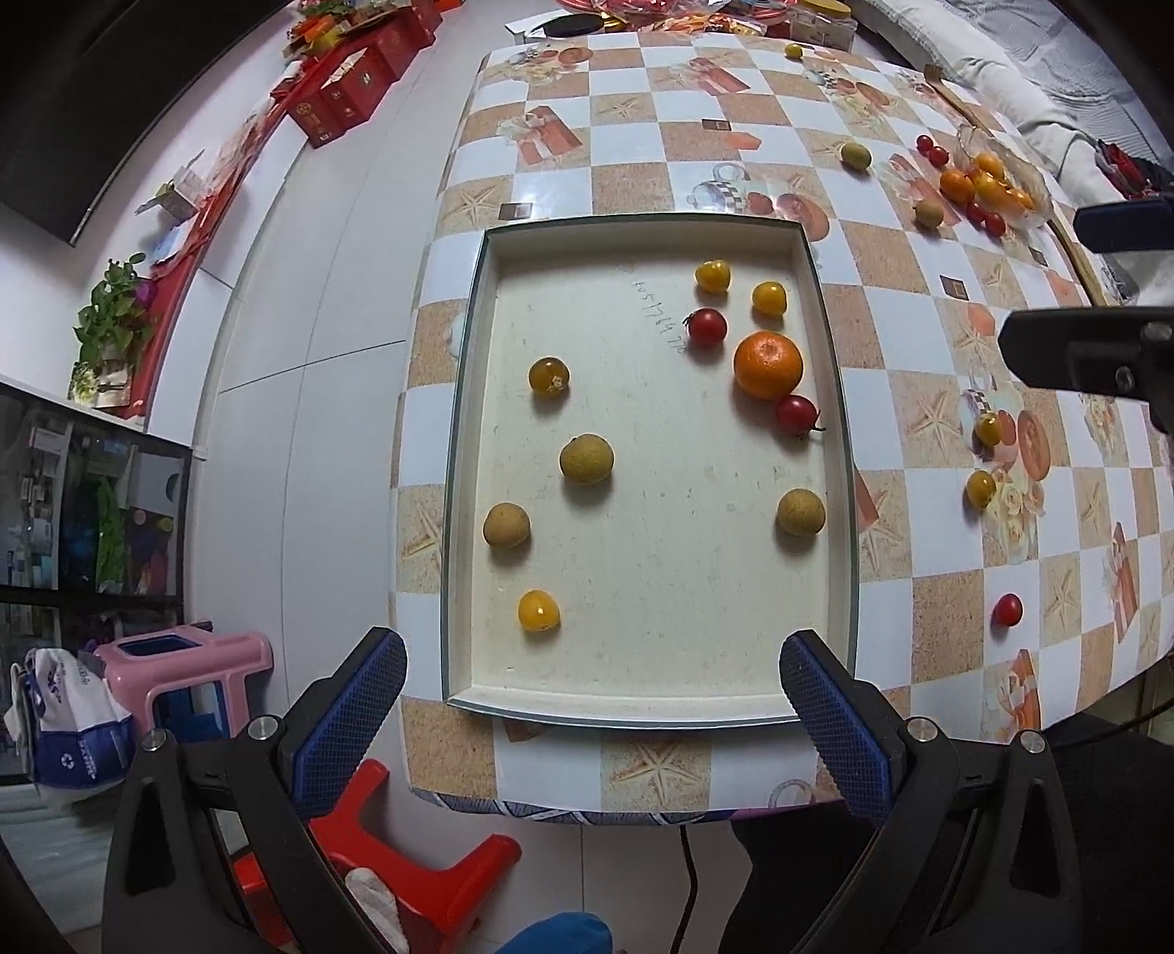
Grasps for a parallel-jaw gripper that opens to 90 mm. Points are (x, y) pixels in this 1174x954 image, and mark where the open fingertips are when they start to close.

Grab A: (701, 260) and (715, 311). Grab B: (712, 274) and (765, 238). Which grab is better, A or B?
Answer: A

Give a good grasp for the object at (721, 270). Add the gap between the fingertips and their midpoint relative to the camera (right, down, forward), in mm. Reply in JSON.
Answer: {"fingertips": [[679, 277], [744, 291]], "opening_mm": 42, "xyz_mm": [77, -138, 258]}

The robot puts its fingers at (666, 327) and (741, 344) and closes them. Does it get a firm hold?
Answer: No

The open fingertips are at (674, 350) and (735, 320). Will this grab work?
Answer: Yes

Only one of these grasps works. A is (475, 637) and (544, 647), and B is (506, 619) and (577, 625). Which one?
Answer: B

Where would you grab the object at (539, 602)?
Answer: [[529, 572], [555, 646]]

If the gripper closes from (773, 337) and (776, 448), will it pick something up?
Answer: Yes

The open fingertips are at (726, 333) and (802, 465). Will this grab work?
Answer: Yes

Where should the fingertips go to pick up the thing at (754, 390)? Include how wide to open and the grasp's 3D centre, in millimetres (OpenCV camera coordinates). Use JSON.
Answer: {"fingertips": [[732, 434], [791, 327]], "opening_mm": 84, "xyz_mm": [100, -72, 242]}

